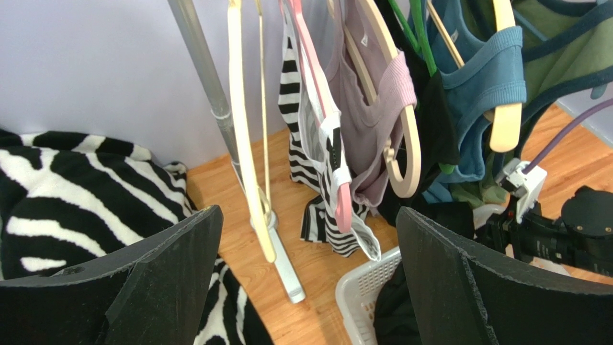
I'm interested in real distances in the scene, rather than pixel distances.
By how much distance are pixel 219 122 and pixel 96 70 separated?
0.951ft

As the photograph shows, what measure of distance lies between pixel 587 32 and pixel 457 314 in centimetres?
38.1

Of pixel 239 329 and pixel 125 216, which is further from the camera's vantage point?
pixel 239 329

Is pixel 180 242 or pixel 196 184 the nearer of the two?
pixel 180 242

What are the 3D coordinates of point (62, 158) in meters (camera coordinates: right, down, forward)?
(-0.416, -0.029, 0.515)

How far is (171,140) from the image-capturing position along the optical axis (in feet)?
2.277

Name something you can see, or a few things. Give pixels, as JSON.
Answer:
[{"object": "pink hanger", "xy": [344, 210]}, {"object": "bare cream hanger", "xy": [241, 122]}]

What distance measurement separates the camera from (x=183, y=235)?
0.337ft

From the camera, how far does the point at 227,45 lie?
1.884 ft

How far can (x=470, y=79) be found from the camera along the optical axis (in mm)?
338

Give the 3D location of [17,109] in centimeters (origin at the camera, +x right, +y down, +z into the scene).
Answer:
(-48.0, -10.9, 50.4)

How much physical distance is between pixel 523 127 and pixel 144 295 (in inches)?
21.40

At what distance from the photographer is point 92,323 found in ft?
0.200

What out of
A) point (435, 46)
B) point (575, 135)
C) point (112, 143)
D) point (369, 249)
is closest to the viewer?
point (369, 249)

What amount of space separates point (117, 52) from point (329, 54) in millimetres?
415

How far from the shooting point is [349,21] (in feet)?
1.367

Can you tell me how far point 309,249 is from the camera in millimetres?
655

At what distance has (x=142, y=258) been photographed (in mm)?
82
